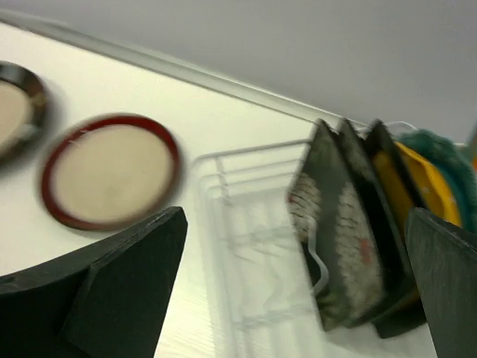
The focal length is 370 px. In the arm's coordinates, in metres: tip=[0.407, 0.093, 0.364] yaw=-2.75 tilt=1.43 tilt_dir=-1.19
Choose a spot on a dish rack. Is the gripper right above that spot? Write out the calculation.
Dish rack: pixel (272, 344)
Where the gripper would land: (267, 339)
Gap right in the image ≈ 0.006 m
Gap up in the image ≈ -0.007 m
Image right, in the arm's axes = (cos(yaw), sin(yaw)) = (cos(-2.75), sin(-2.75)) = (-0.924, -0.382)
Image up, in the arm's axes = (-sin(yaw), cos(yaw)) = (0.382, -0.924)
Move = gap right × image right + gap up × image up = 0.006 × (-0.924, -0.382) + (-0.007) × (0.382, -0.924) = (-0.008, 0.004) m
New position = tip + move = (0.407, 0.093) + (-0.008, 0.004) = (0.399, 0.097) m
Length of the move = √((-0.008)² + 0.004²) = 0.009 m
Lined up (within 0.02 m)? 0.009 < 0.02, so yes
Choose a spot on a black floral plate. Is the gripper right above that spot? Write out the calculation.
Black floral plate: pixel (326, 209)
Where the gripper would land: (267, 339)
Gap right in the image ≈ 0.057 m
Gap up in the image ≈ 0.120 m
Image right, in the arm's axes = (cos(yaw), sin(yaw)) = (cos(-2.75), sin(-2.75)) = (-0.924, -0.382)
Image up, in the arm's axes = (-sin(yaw), cos(yaw)) = (0.382, -0.924)
Move = gap right × image right + gap up × image up = 0.057 × (-0.924, -0.382) + 0.120 × (0.382, -0.924) = (-0.007, -0.133) m
New position = tip + move = (0.407, 0.093) + (-0.007, -0.133) = (0.400, -0.040) m
Length of the move = √((-0.007)² + (-0.133)²) = 0.133 m
Lined up (within 0.02 m)? 0.133 ≥ 0.02, so no
